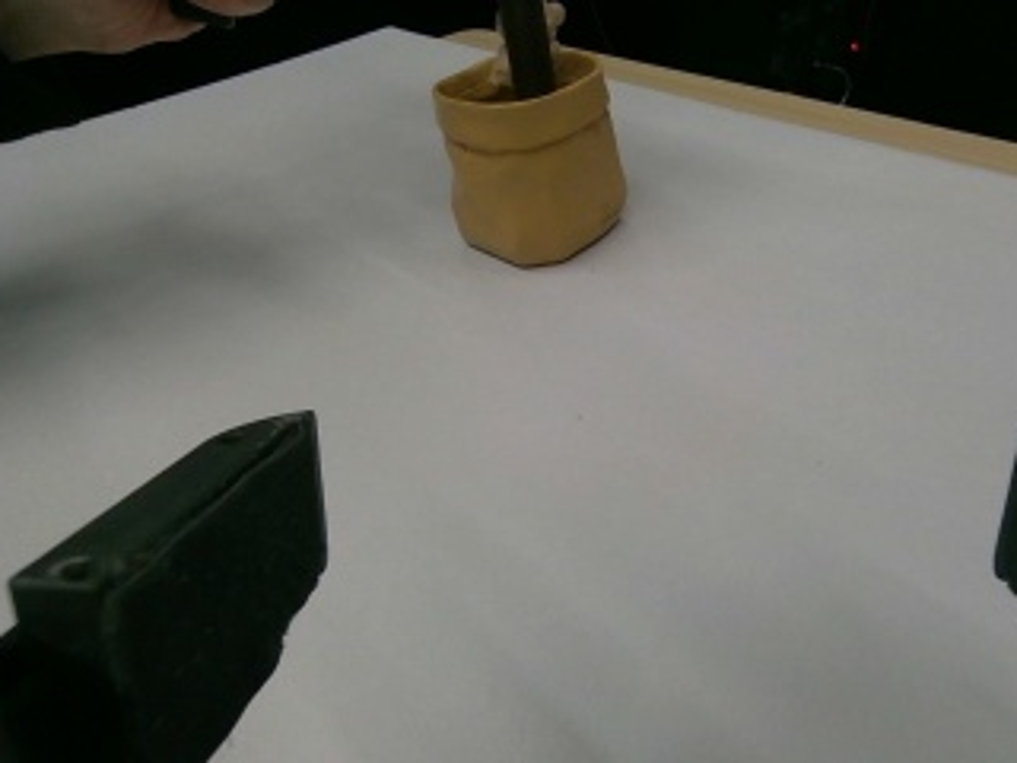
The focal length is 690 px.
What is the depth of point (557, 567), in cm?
20.3
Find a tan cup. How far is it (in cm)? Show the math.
Pixel: (538, 185)
Edges: (456, 173), (616, 146)
Span in the image = √((616 - 456)² + (173 - 146)²) = 162 px
Real span ≈ 7.4 cm
Distance = focal length × real span / span in the image = 690 × 7.4 / 162 = 31.5 cm
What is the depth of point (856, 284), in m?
0.298
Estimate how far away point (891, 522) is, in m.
0.205
